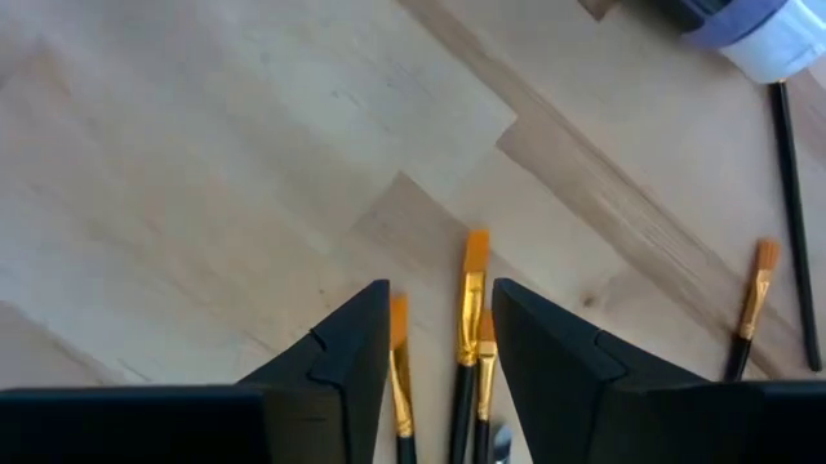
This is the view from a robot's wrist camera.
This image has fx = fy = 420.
**Based on this wrist cam shot, is the thin wooden-handled paintbrush at <767, 257> left of where the TCP is now? True or false?**
false

**Along the approach direction, how far must the gripper still advance to reach the thin wooden-handled paintbrush at <767, 257>? No need to be exact.**
6 centimetres in the pointing direction.

